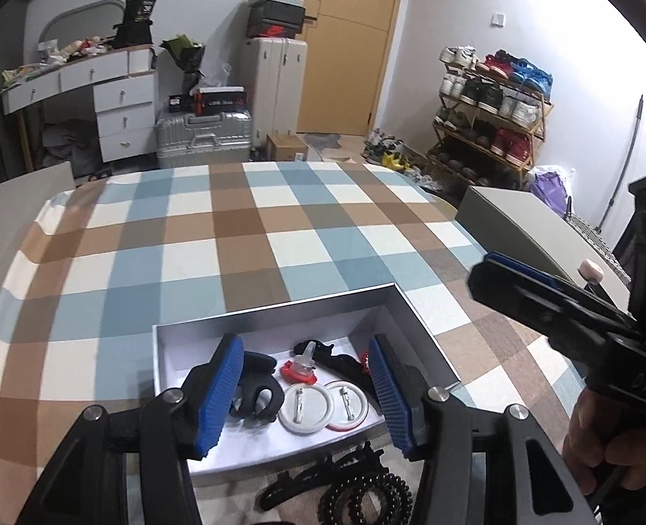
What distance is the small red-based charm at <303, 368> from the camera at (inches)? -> 8.2 in.
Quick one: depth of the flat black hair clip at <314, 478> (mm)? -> 148 mm.
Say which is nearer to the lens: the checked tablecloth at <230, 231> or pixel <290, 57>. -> The checked tablecloth at <230, 231>.
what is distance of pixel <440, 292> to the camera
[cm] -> 32.5 cm.
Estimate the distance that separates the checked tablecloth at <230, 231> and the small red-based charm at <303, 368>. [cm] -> 20.5 cm.
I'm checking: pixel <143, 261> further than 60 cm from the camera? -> No.
